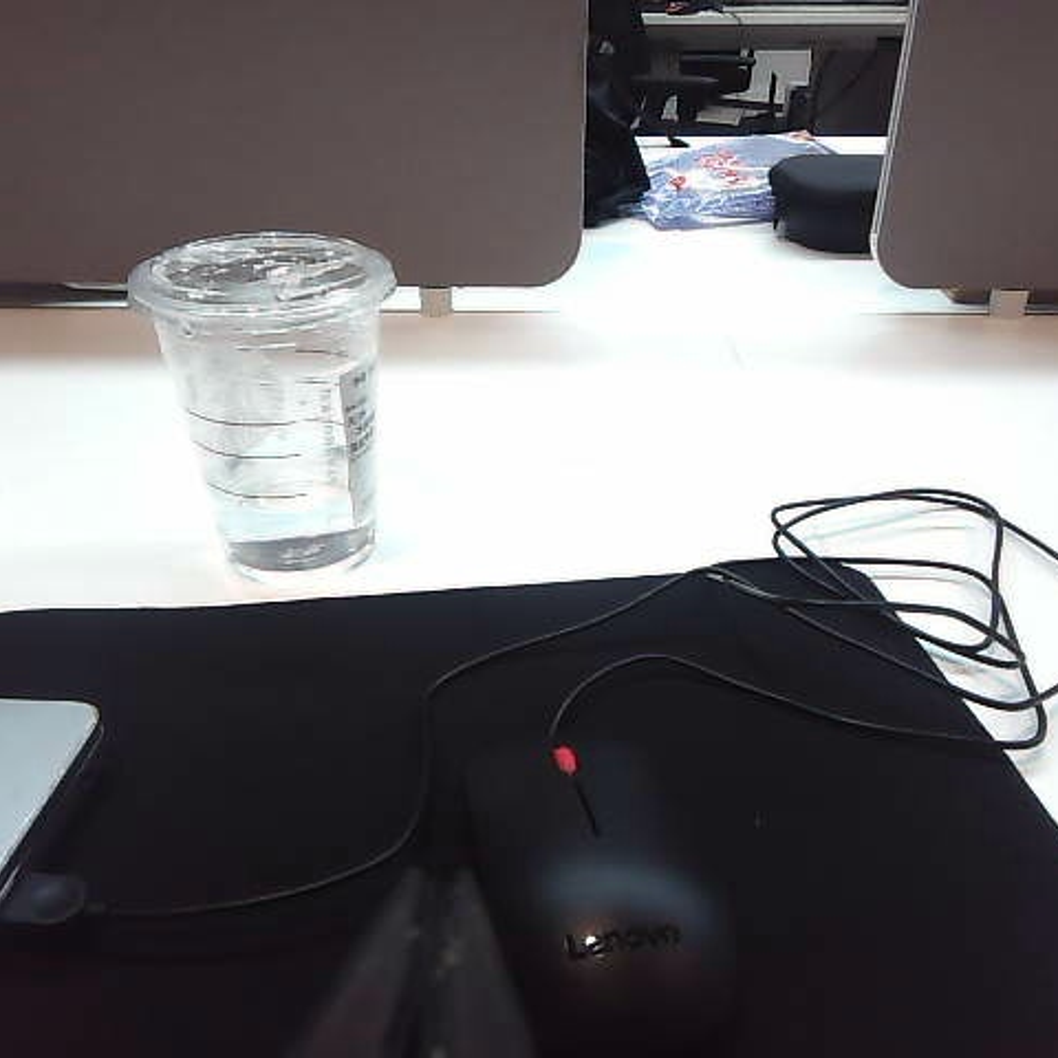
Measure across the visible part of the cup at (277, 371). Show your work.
True size ≈ 13.4 cm
Edges: (251, 235), (316, 568)
Size in the image = √((316 − 251)² + (568 − 235)²) = 339 px
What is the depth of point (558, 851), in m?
0.25
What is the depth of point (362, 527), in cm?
41.9
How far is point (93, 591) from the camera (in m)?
0.41
